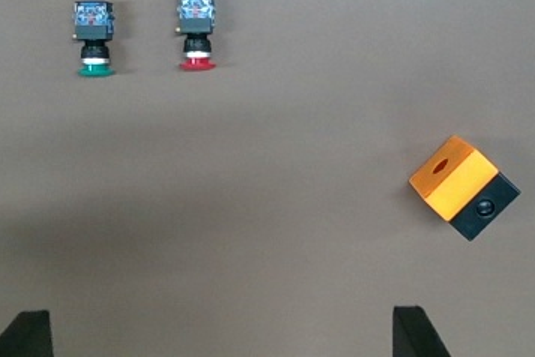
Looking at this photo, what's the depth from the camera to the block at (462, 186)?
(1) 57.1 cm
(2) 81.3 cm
1
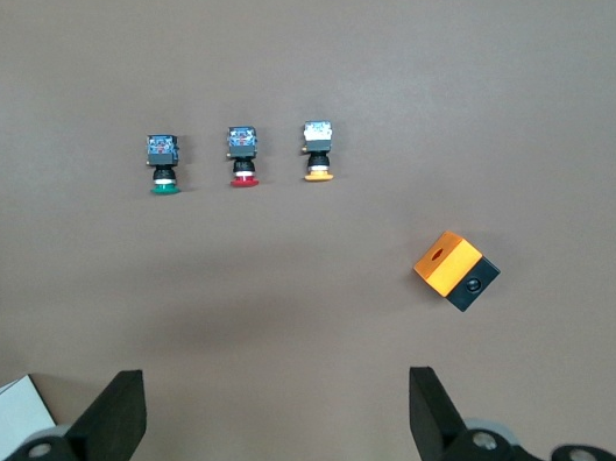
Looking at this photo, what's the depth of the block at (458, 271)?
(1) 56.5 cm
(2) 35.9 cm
1
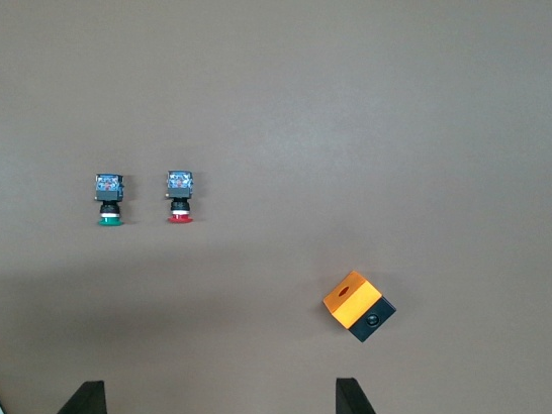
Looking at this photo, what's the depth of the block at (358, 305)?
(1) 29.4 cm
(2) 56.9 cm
2
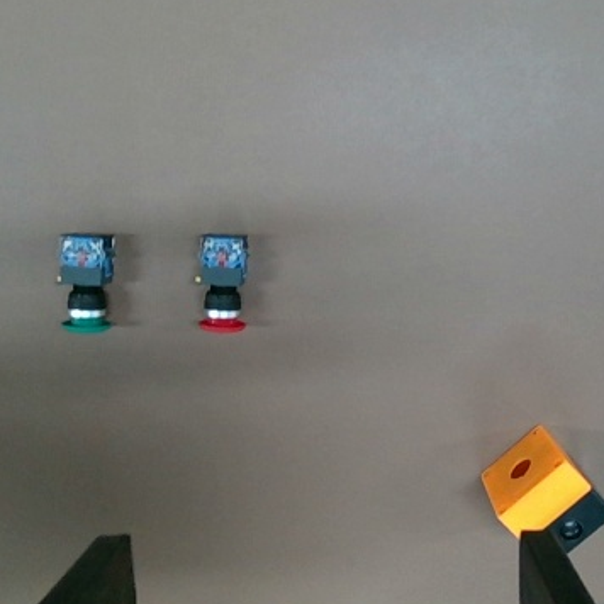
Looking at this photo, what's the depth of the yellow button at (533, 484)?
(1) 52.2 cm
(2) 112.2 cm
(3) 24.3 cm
1
